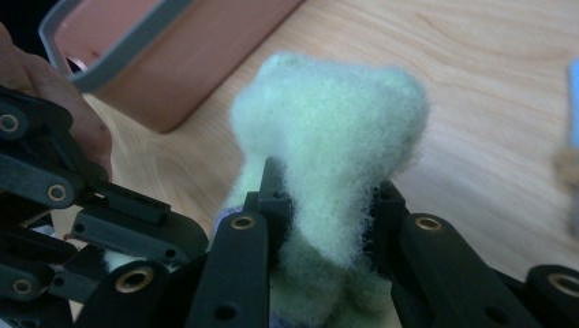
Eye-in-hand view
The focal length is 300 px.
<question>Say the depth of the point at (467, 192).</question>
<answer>About 6.1 in.</answer>
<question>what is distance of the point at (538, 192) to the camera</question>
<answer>It's roughly 5.6 in from the lens.</answer>
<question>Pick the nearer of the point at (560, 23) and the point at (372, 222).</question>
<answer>The point at (372, 222) is closer.</answer>
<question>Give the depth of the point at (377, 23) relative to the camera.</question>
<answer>The camera is 9.4 in from the point at (377, 23).</answer>
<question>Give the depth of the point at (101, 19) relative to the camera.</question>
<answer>The camera is 13.5 in from the point at (101, 19).</answer>
